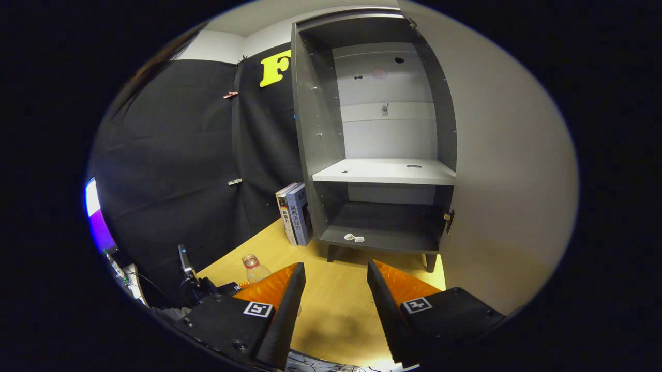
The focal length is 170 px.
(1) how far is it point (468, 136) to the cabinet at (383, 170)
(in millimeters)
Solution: 224 mm
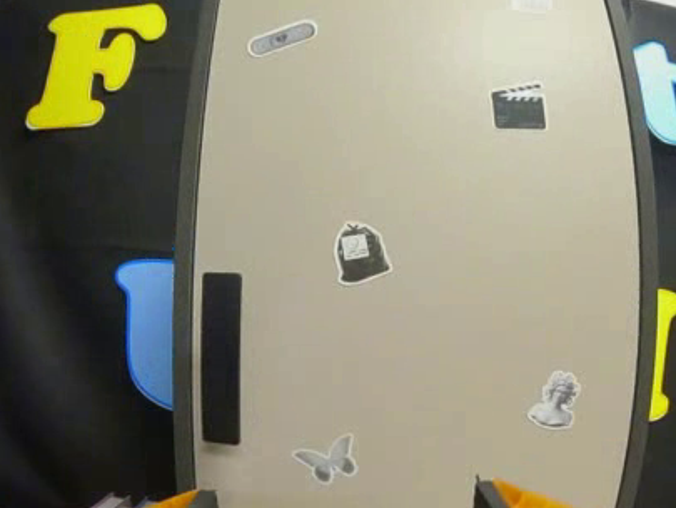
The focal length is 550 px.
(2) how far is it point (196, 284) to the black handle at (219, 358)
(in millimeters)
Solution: 63 mm
